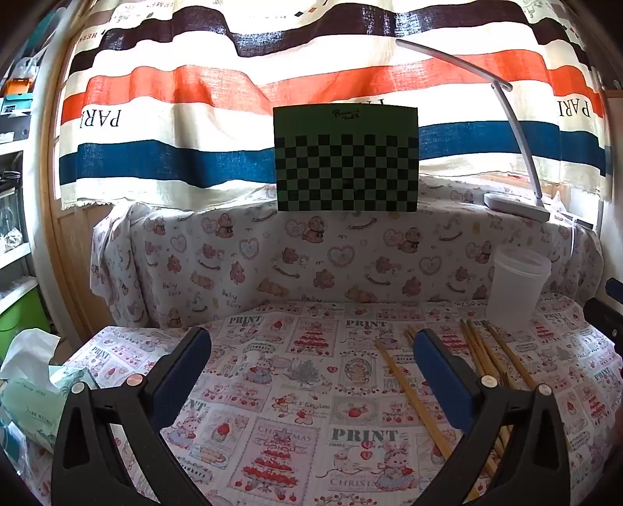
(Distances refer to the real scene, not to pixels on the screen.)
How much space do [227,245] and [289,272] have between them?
10.0cm

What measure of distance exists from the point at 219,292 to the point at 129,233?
0.202m

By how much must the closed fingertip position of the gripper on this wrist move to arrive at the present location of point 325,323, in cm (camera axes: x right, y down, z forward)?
(2.1, 4.8, 17.2)

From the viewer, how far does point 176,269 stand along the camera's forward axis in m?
0.365

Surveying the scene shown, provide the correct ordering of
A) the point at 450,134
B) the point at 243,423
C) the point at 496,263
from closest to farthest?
the point at 243,423 → the point at 496,263 → the point at 450,134

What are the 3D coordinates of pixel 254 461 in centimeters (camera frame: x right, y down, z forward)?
(-4.1, 14.9, 12.6)

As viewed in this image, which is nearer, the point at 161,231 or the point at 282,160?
the point at 282,160

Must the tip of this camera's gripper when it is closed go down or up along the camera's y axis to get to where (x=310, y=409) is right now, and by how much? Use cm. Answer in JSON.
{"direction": "down", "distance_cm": 9.5}

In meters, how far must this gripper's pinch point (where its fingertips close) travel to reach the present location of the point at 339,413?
0.108

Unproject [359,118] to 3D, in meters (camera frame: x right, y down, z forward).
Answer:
(0.056, -0.159, 0.232)

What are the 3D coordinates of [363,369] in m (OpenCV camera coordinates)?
(0.054, 0.112, 0.222)

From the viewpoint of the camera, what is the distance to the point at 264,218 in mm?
315

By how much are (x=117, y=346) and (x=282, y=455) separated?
0.914ft

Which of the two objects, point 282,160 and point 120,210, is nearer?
point 282,160

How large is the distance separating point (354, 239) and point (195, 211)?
23.6cm

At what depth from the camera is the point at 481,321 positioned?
0.271 meters

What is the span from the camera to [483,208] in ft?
1.025

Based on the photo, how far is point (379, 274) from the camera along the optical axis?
32.6 centimetres

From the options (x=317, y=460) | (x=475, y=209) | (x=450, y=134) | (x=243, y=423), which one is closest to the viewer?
(x=317, y=460)

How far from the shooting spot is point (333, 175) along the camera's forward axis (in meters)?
0.263

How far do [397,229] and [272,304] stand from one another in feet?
0.676

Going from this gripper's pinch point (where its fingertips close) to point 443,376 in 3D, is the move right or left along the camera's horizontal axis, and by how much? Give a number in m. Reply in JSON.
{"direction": "right", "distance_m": 0.050}

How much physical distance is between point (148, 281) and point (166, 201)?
160mm

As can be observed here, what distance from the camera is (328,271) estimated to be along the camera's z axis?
1.082 feet

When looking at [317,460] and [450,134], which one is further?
[450,134]

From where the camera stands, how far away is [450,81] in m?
0.285

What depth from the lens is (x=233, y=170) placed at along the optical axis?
0.330m
